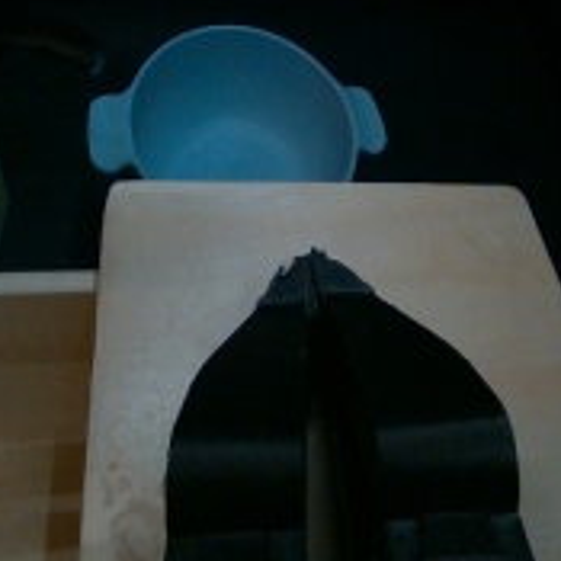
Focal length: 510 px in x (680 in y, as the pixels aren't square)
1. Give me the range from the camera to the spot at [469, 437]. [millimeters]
The camera is 73 mm from the spot at [469, 437].
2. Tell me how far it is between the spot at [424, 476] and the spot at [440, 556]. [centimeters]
Straight line: 0.8 cm.
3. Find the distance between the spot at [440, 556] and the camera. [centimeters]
7.1 cm, roughly.
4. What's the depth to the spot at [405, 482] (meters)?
0.073 m from the camera.
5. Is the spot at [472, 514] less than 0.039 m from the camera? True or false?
false
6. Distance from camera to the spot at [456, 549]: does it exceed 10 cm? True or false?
false
